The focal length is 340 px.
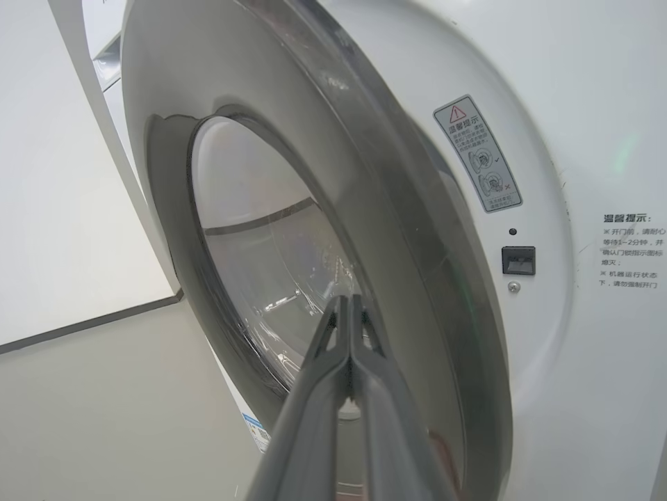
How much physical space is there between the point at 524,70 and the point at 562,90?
25mm

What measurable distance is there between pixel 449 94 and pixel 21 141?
1.778 metres

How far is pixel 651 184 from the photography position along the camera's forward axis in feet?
0.620

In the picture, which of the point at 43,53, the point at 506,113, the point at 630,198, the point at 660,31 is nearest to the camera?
the point at 660,31

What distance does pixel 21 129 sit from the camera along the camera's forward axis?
54.01 inches

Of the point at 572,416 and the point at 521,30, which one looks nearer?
the point at 521,30

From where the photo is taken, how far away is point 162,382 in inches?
44.00

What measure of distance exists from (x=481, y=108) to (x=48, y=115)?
5.860ft

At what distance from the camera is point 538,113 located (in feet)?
0.703

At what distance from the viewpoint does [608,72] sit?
18.4 centimetres

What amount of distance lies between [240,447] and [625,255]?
0.843m

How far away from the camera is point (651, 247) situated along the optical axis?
0.652ft

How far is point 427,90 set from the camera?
26.3cm

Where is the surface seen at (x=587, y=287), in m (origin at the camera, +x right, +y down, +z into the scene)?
(0.178, 0.026, 0.231)

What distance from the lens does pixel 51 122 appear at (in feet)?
4.630

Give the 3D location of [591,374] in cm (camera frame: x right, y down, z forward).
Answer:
(19.9, 9.5, 24.7)

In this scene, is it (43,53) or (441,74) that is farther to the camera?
(43,53)
